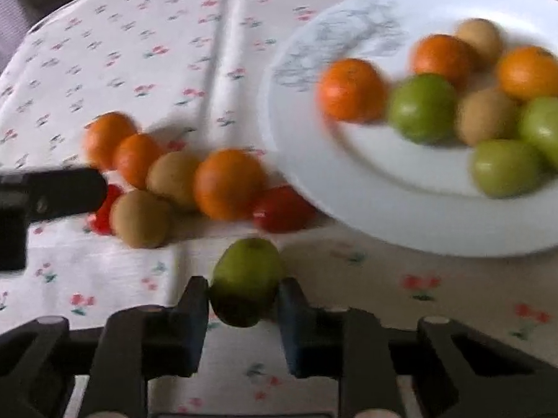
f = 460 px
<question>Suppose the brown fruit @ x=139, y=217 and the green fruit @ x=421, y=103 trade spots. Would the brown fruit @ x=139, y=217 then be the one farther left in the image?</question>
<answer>No</answer>
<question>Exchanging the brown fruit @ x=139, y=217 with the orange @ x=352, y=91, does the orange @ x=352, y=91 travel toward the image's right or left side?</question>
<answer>Left</answer>
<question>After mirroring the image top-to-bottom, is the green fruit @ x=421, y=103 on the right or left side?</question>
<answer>Right</answer>
